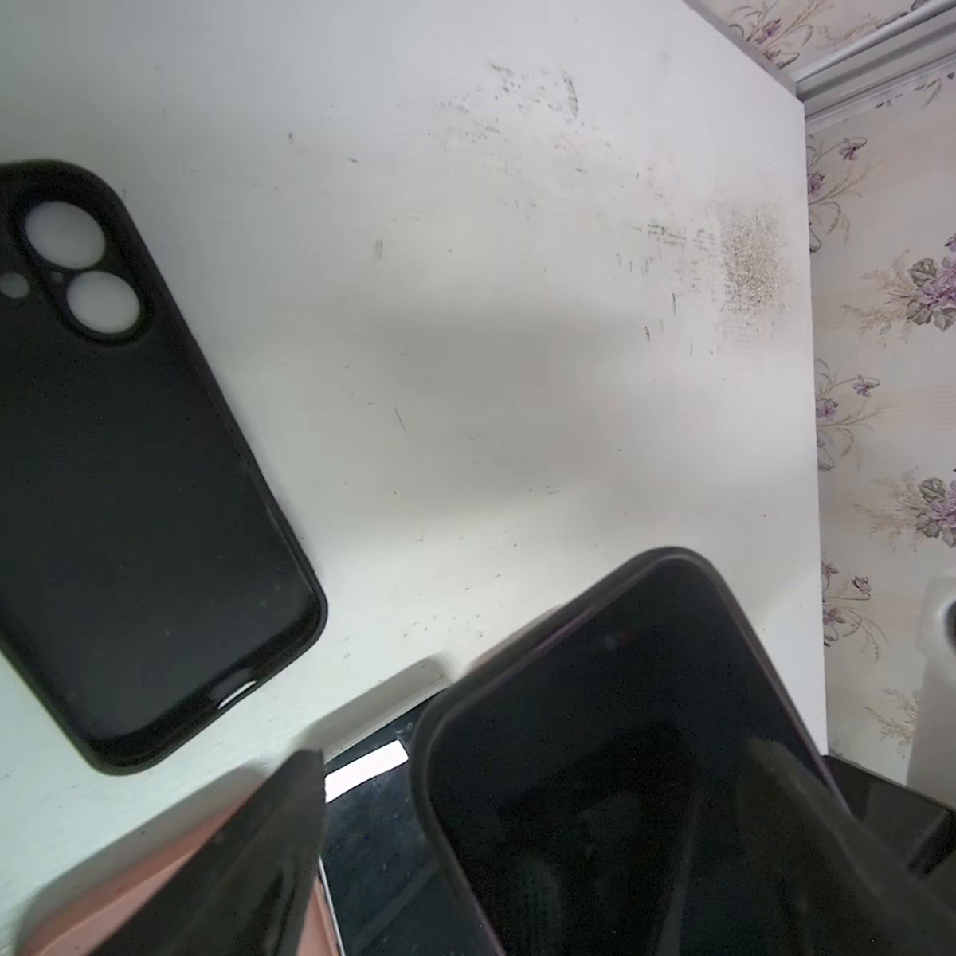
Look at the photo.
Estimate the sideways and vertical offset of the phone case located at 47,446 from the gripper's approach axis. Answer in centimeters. Left by 13.3 centimeters / up by 2.8 centimeters.
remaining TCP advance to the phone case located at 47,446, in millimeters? 70 millimeters.
